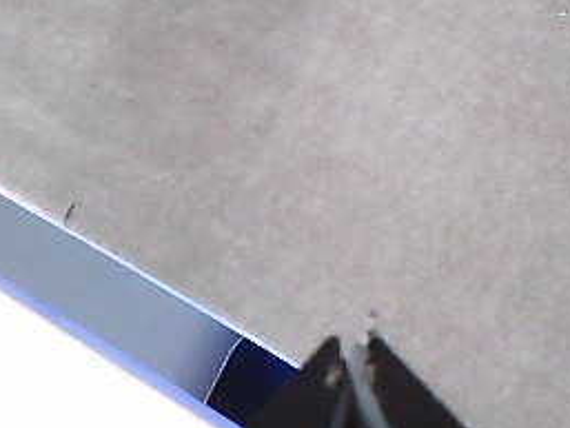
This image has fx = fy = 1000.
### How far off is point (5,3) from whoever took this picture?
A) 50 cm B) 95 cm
A)

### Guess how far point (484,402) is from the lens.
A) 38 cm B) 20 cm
A)

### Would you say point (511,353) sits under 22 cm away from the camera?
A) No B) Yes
A)

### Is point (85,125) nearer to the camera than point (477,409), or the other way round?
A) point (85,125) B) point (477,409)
B)

